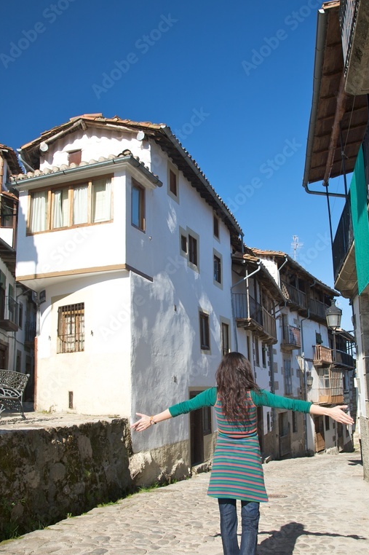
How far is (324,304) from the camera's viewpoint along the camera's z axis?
120 feet

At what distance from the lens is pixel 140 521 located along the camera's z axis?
7.40 metres

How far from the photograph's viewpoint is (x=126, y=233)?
1166 centimetres

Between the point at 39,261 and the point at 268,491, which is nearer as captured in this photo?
the point at 268,491

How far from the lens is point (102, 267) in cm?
1159

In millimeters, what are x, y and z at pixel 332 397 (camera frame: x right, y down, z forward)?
(9193, 7450, 32709)

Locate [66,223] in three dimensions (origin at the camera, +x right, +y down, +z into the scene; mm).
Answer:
(-2685, -1230, 12382)

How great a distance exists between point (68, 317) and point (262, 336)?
12.8m

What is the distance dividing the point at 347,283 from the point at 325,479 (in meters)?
4.84

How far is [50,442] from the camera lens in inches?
304

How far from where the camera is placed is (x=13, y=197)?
2275 cm

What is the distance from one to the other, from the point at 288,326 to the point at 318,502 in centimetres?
2093

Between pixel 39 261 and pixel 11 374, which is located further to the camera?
pixel 39 261

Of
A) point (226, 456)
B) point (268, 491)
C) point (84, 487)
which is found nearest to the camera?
point (226, 456)

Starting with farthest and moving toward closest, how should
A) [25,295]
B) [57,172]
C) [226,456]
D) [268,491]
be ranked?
[25,295], [57,172], [268,491], [226,456]

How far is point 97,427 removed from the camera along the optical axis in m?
9.43

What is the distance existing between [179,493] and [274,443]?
15233 mm

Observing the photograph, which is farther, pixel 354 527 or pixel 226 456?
pixel 354 527

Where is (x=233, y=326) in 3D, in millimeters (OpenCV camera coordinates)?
(1825, 1813, 19606)

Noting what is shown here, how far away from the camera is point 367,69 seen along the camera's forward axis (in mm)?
7121

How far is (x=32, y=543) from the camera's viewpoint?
6.00 m

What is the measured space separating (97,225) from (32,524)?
662 cm

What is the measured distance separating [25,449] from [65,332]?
17.6ft
